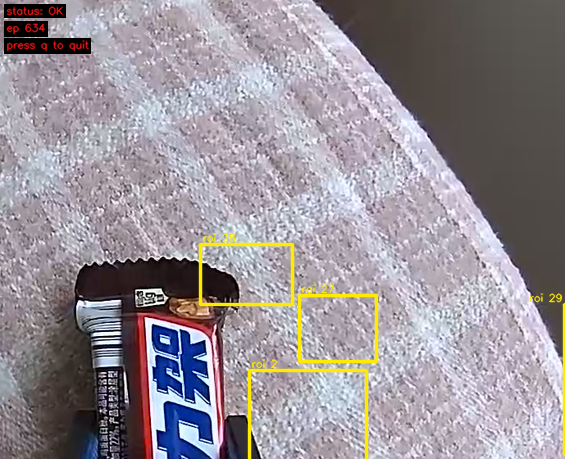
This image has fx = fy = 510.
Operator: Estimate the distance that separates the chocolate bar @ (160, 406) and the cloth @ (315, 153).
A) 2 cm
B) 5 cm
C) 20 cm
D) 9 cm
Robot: D)
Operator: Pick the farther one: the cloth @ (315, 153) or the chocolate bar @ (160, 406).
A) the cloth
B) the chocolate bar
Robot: A)
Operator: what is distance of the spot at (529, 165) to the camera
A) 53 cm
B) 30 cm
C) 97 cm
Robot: A)
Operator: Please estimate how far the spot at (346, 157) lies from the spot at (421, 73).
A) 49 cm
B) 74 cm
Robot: A)
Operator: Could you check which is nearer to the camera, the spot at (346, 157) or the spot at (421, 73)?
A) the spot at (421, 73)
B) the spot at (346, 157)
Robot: B)
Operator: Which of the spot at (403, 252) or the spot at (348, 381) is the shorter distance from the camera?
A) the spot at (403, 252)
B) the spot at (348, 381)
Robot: B)
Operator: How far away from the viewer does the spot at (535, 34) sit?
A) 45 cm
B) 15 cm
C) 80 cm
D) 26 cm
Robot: A)
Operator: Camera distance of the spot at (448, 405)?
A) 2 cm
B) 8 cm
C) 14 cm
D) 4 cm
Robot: C)
